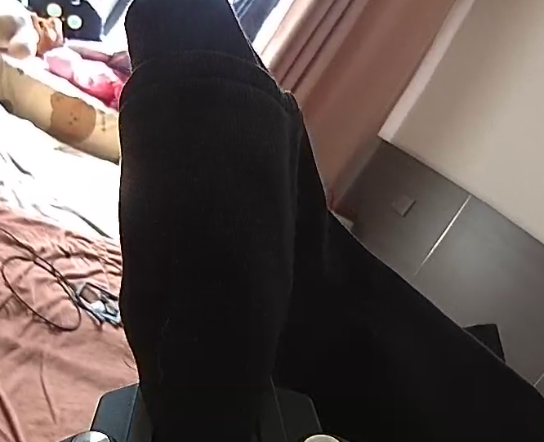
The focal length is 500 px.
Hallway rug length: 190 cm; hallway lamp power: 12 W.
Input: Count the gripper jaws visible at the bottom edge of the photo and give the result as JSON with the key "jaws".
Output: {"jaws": 2}
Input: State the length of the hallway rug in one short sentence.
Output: The hallway rug is 190 cm long.
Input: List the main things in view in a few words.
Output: Black garment, bed, cable, plush toys, curtain, wall, gripper
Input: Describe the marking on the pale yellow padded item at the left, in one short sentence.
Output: It has a brown patch that looks like an animal shape.
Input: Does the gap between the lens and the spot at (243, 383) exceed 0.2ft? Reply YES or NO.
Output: YES
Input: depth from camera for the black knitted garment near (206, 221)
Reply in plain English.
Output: Maybe 0.3ft.
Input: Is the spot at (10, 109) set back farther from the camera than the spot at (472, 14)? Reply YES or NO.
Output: NO
